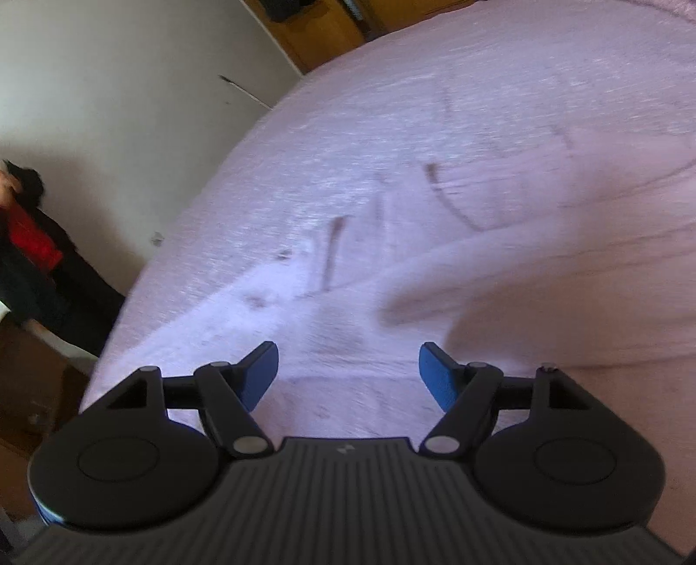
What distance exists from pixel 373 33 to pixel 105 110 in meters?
2.225

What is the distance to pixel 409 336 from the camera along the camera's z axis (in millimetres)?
197

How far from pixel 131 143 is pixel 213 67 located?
1.026 meters

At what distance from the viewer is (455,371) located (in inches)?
3.83

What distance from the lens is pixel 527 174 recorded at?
0.735 feet

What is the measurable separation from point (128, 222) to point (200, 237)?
1.428 metres

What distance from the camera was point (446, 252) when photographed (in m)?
0.219

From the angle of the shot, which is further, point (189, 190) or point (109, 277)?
point (189, 190)

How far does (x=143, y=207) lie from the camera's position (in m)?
1.615

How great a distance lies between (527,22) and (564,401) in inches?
28.77

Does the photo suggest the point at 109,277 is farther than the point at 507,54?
Yes

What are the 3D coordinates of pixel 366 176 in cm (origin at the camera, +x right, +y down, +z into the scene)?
(1.8, -10.0, 34.2)

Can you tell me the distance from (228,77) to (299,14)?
101.8 cm

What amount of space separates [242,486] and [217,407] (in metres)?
0.027

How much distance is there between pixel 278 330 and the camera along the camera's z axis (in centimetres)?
26.3

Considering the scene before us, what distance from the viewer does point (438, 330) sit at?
0.188m

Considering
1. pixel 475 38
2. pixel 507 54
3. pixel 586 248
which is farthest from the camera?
pixel 475 38

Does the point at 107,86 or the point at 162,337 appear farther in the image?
the point at 107,86

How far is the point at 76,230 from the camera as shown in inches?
49.86

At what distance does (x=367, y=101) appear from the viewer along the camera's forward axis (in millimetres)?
512

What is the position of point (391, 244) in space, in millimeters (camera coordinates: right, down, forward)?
(32, -20, 255)

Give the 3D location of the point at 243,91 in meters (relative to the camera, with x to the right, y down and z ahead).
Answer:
(-0.889, -1.483, 2.328)

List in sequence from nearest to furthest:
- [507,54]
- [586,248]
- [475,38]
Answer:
[586,248] → [507,54] → [475,38]
